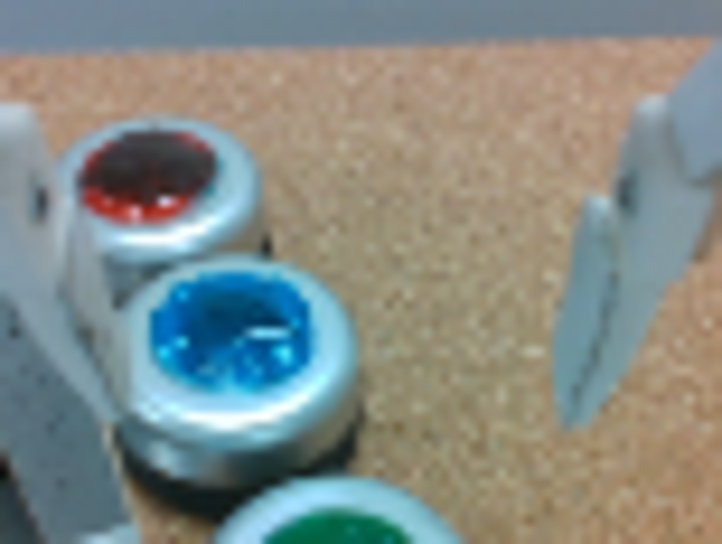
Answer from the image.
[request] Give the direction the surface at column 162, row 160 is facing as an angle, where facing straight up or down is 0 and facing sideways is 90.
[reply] 2 degrees
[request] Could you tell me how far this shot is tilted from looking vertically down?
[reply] 46 degrees
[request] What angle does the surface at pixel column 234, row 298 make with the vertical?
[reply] 81 degrees
